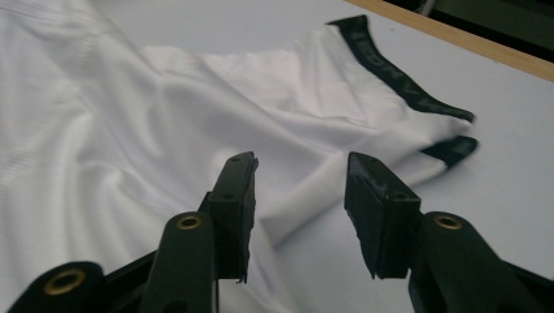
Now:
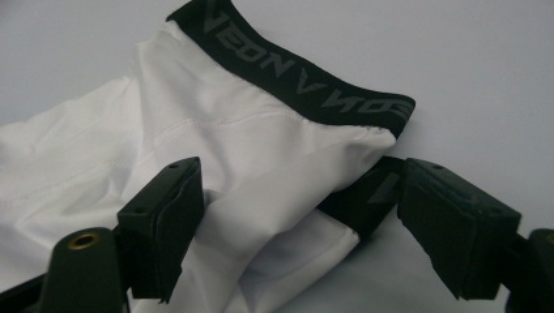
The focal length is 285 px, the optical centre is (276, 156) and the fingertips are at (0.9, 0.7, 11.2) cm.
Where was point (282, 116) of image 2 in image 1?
[396, 99]
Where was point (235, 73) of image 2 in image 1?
[367, 68]
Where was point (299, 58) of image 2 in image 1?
[404, 73]
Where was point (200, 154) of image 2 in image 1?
[350, 103]
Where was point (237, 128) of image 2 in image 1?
[368, 99]
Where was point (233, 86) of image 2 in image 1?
[366, 75]
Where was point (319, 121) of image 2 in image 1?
[417, 109]
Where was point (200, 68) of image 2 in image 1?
[347, 58]
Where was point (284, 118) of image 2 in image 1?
[397, 100]
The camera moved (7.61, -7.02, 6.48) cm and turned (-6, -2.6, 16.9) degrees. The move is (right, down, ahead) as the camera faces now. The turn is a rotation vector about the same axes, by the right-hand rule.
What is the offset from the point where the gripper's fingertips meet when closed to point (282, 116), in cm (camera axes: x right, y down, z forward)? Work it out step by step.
In image 1: (396, 99)
Lens distortion: small
Corrected for the turn = (396, 99) rotated by (6, 2.6, -16.9) degrees = (388, 30)
Disparity in x = 388 − 282 = 106 px
Pixels from centre = 388 − 276 = 112 px
Depth = (focal length × move right − pixels from centre × move ahead) / disparity = (285 × 7.61 − 112 × 6.48) / 106 = (2168.85 − 725.76) / 106 = 1443.09 / 106 = 13.6 cm
Right of the camera = (x − centre x) × depth / focal length = (282 − 276) × 13.6 / 285 = 0.3 cm
Down from the camera = (y − centre y) × depth / focal length = (116 − 156) × 13.6 / 285 = -1.9 cm
From the fingertips = (right, down, depth) − fingertips = (0.3, -1.9, 13.6) − (0.9, 0.7, 11.2) = (-0.6, -2.6, 2.4) cm
Between the fingers? no
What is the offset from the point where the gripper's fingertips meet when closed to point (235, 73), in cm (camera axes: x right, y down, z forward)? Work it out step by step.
In image 1: (367, 68)
Lens distortion: small
Corrected for the turn = (367, 68) rotated by (6, 2.6, -16.9) degrees = (350, 7)
Disparity in x = 350 − 235 = 115 px
Pixels from centre = 350 − 276 = 74 px
Depth = (focal length × move right − pixels from centre × move ahead) / disparity = (285 × 7.61 − 74 × 6.48) / 115 = (2168.85 − 479.52) / 115 = 1689.33 / 115 = 14.7 cm
Right of the camera = (x − centre x) × depth / focal length = (235 − 276) × 14.7 / 285 = -2.1 cm
Down from the camera = (y − centre y) × depth / focal length = (73 − 156) × 14.7 / 285 = -4.3 cm
From the fingertips = (right, down, depth) − fingertips = (-2.1, -4.3, 14.7) − (0.9, 0.7, 11.2) = (-3.0, -5.0, 3.5) cm
Between the fingers? no
